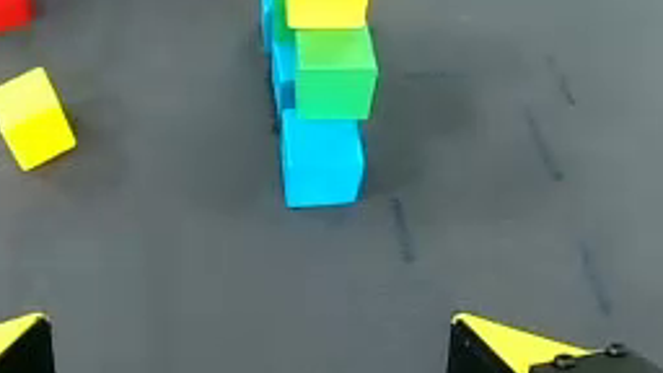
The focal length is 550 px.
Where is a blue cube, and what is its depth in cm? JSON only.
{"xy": [319, 148], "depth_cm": 21.3}
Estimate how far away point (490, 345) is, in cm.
8.5
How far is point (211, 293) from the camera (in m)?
0.208
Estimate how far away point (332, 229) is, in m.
0.224
